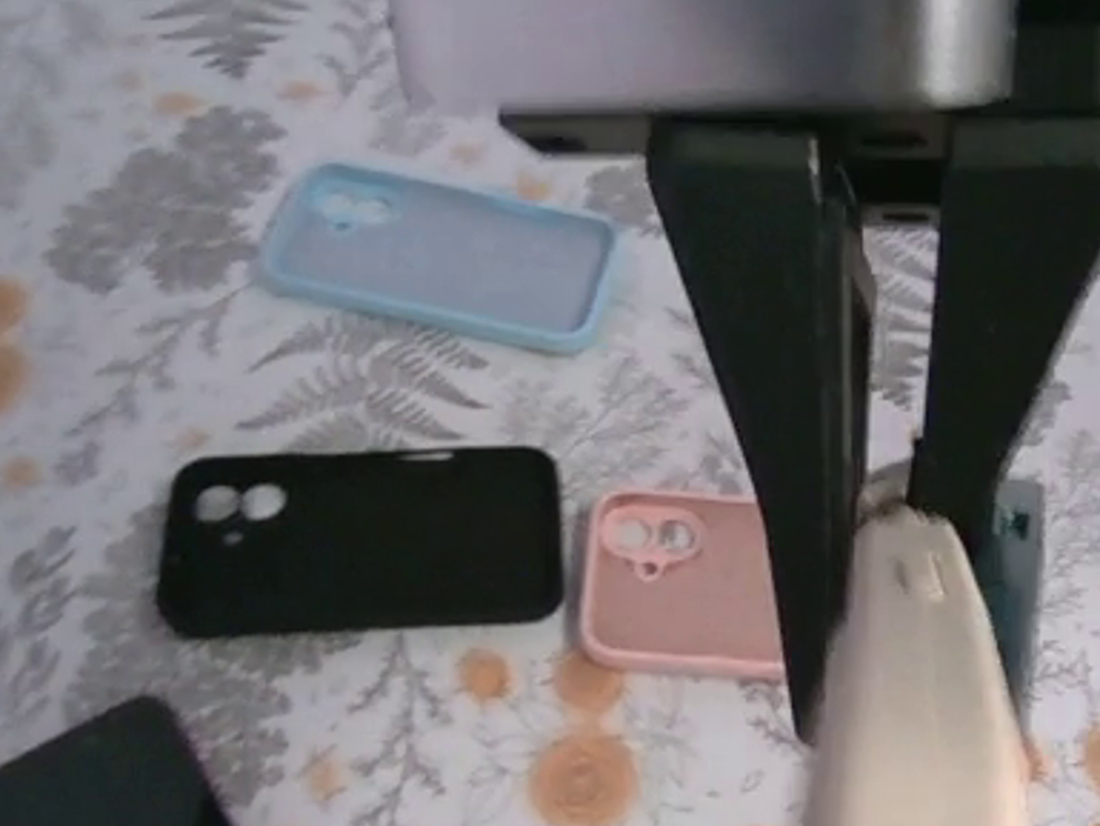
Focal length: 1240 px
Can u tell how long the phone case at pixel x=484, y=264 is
15.6 cm
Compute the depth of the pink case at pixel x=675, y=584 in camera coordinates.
49.0 cm
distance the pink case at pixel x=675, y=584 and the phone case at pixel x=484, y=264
18.3 cm
